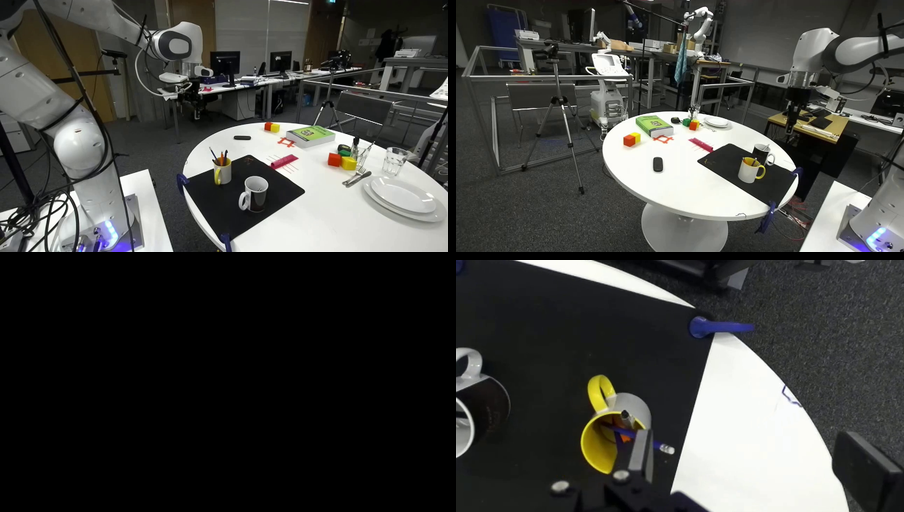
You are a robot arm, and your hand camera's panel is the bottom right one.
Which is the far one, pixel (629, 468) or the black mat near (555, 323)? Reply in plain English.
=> Of pixel (629, 468) and the black mat near (555, 323), the camera is farther from the black mat near (555, 323).
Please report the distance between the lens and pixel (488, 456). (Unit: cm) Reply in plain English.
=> From the viewpoint of this photo, pixel (488, 456) is 48.7 centimetres away.
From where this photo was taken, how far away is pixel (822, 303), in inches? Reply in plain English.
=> Relative to the camera, pixel (822, 303) sits at a depth of 47.7 inches.
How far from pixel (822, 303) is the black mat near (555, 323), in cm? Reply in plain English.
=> The distance separating the black mat near (555, 323) and pixel (822, 303) is roughly 104.0 centimetres.
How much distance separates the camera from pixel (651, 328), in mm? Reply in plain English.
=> The range from the camera to pixel (651, 328) is 462 millimetres.
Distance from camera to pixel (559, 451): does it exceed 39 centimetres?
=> Yes.
